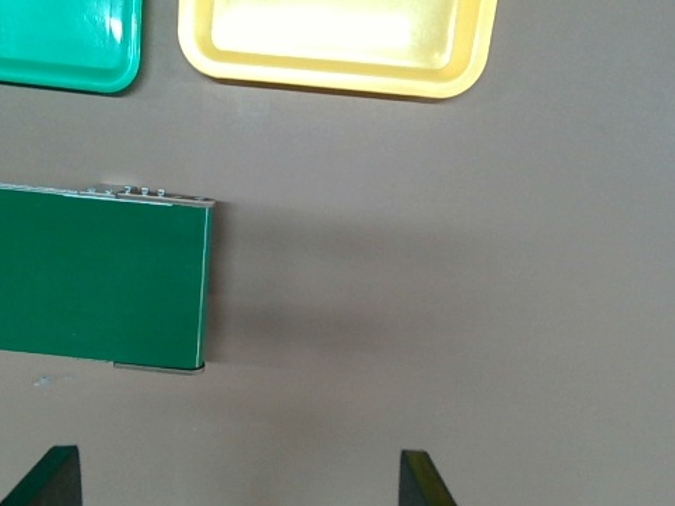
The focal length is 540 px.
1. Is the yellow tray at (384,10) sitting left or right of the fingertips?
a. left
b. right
b
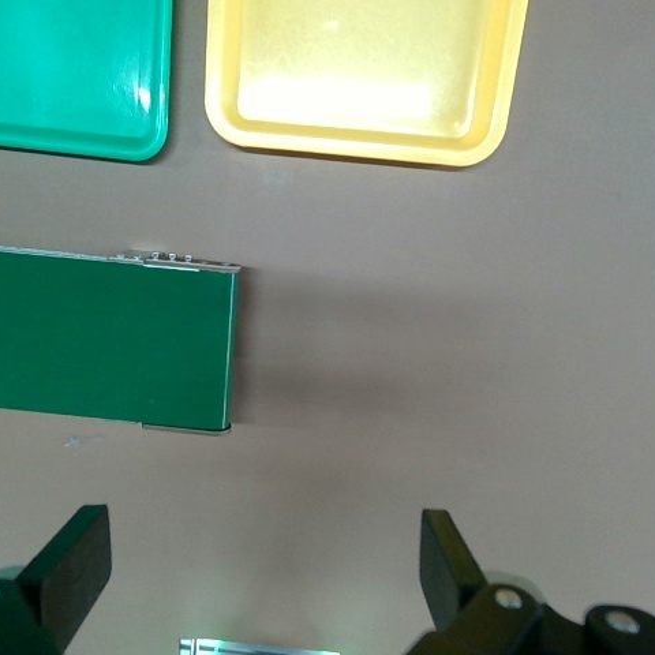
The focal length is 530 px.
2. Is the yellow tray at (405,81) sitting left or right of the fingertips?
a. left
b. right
b
